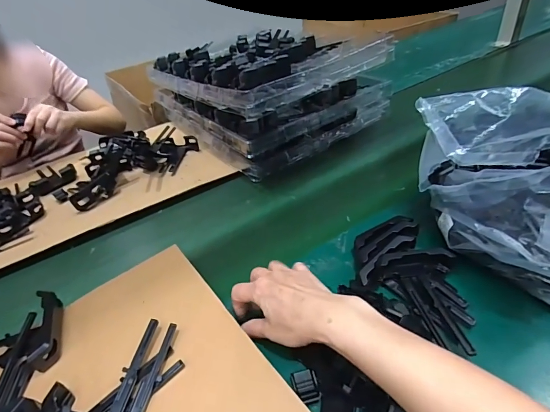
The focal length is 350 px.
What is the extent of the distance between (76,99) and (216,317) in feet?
2.836

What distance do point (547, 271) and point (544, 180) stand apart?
0.083 meters

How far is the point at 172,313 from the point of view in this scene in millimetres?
395

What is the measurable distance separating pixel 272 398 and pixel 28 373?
25.5cm

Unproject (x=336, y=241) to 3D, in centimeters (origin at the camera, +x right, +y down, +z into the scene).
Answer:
(8.7, 5.1, 51.0)

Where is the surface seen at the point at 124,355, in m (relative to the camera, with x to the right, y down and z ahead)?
(-0.162, 0.160, 0.365)

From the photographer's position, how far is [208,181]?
0.675m

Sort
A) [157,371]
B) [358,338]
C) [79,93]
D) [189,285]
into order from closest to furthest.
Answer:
[358,338], [157,371], [189,285], [79,93]

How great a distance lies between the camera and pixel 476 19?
4.681ft

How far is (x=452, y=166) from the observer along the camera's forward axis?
1.352 ft

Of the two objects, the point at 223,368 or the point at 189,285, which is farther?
the point at 189,285

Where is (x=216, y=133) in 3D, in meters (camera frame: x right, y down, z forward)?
(-0.118, -0.145, 0.695)

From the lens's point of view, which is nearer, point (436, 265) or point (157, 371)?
point (157, 371)

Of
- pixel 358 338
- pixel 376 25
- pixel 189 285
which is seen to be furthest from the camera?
pixel 376 25

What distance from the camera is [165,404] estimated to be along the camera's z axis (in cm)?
32.1

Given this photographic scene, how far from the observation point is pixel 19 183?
2.429ft

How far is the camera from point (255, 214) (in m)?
0.589

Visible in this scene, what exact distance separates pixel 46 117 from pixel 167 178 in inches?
13.56

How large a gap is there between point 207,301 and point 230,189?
28.8cm

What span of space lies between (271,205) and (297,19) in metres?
1.465

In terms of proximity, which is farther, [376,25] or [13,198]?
[376,25]

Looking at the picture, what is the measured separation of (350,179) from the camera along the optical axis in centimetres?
64.4

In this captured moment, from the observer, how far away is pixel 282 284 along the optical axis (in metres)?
0.357
